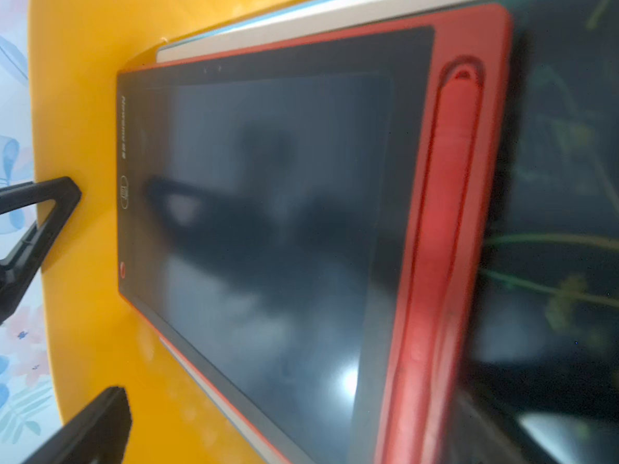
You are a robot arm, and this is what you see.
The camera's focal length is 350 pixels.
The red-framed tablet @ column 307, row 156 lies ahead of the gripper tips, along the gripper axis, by 1.9 inches.
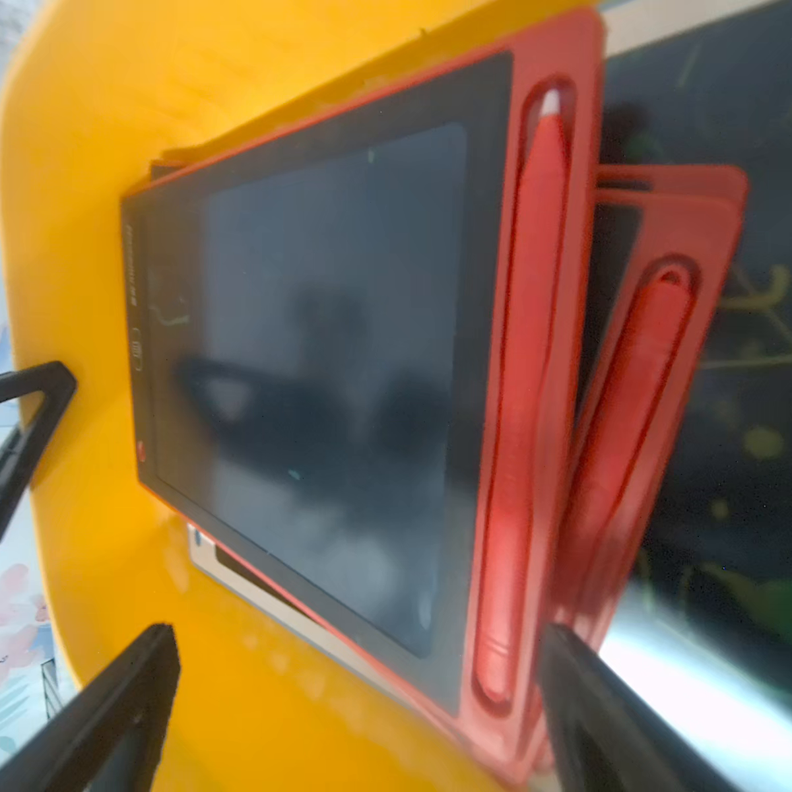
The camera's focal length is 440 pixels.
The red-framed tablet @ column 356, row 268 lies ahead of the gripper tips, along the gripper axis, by 2.4 inches.
